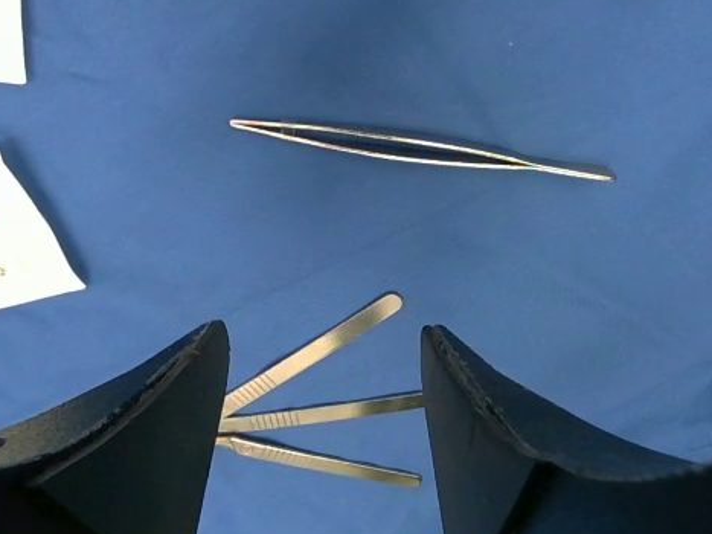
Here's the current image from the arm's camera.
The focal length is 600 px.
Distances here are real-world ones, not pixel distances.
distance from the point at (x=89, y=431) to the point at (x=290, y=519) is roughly 24.3 cm
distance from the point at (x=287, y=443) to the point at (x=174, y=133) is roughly 14.8 cm
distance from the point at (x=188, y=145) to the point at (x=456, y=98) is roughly 9.2 cm
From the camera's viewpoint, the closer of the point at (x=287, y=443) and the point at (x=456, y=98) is the point at (x=456, y=98).
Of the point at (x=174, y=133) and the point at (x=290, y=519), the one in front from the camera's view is the point at (x=174, y=133).
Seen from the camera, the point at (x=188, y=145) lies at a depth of 20.4 cm.
